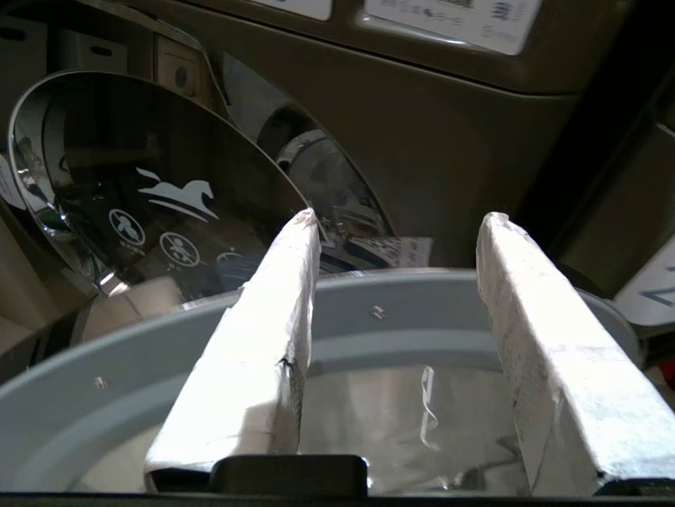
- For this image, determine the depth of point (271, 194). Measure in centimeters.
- 45.8 centimeters
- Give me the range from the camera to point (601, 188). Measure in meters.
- 0.348 meters
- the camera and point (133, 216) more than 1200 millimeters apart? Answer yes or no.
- no
